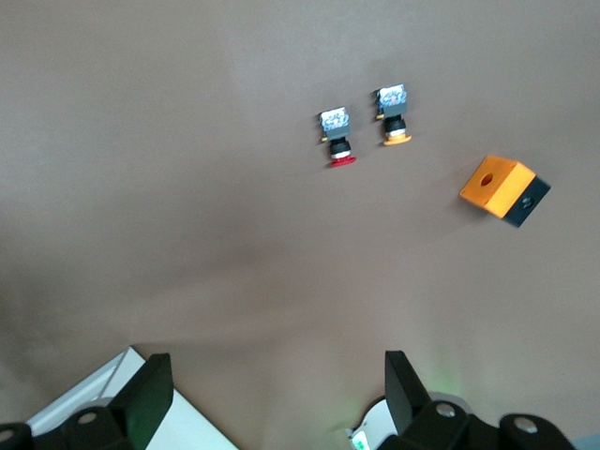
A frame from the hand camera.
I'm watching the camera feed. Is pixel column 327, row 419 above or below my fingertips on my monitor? below
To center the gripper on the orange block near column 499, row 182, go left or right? right
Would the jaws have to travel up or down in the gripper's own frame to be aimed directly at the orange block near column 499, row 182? up
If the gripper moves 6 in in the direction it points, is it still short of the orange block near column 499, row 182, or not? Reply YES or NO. YES
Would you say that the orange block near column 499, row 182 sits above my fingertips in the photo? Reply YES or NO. YES
